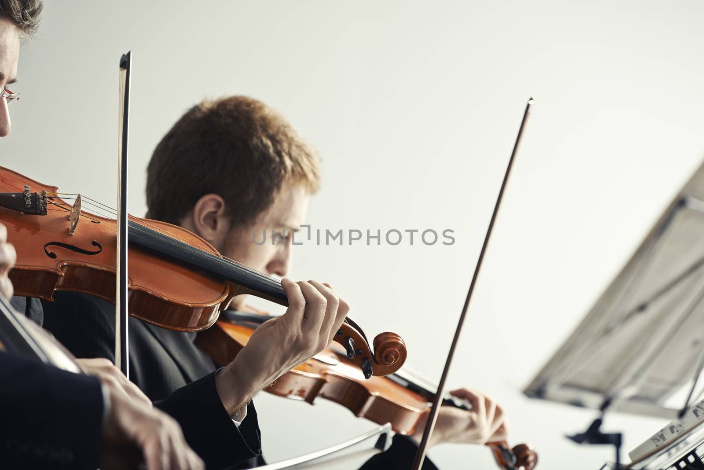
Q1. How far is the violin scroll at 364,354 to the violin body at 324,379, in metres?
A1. Roughly 0.199 metres in a straight line.

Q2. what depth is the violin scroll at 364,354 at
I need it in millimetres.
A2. I'd say 1235 millimetres.

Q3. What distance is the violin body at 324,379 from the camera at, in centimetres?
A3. Somewhere near 141.2 centimetres.

